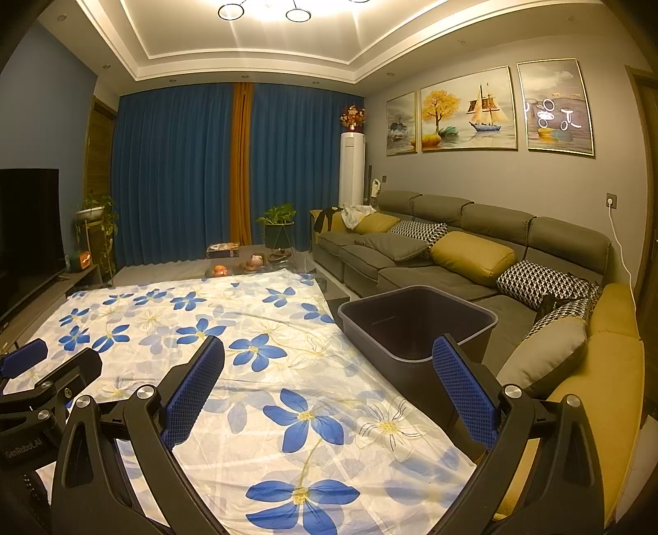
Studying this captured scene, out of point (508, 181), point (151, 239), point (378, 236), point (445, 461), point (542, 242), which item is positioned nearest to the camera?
point (445, 461)

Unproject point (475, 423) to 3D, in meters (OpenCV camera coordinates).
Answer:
(0.051, 0.053, 0.065)

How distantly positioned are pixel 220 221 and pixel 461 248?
9.337ft

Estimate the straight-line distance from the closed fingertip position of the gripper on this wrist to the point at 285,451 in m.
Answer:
0.197

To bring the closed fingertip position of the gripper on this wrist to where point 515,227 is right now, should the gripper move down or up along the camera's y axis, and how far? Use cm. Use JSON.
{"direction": "up", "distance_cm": 33.3}

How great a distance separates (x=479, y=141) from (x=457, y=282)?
1348 mm

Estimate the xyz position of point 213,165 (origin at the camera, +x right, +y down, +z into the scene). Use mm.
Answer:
(-1475, -1353, 2885)

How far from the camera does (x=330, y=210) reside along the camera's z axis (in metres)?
3.036

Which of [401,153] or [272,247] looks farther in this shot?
[401,153]

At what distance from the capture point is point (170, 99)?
2.349 metres

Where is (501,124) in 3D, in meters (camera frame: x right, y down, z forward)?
(1.452, -1.209, 1.488)

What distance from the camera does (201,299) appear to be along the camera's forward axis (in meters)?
0.582

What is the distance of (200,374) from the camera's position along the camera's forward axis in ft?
0.273

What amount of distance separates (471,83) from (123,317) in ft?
9.359

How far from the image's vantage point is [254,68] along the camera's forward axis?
2.336 meters

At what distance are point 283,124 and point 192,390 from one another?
3661 mm

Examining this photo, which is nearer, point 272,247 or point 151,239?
point 272,247

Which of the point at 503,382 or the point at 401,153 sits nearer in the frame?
the point at 503,382

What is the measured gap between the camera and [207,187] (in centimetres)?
293.8

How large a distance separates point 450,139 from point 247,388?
2.625 metres

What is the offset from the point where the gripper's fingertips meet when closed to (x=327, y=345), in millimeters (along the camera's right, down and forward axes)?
(-1, 98, 306)

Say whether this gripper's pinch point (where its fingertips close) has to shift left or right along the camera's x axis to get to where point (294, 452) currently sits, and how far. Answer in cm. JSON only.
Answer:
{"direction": "left", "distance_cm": 3.7}

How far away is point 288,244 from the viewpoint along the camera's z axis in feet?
5.007

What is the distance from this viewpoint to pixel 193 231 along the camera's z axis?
300.7 centimetres

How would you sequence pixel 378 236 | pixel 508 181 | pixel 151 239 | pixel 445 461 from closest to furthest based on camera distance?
pixel 445 461 → pixel 508 181 → pixel 378 236 → pixel 151 239

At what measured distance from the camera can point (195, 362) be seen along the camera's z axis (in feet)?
0.273

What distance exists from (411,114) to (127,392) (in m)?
3.274
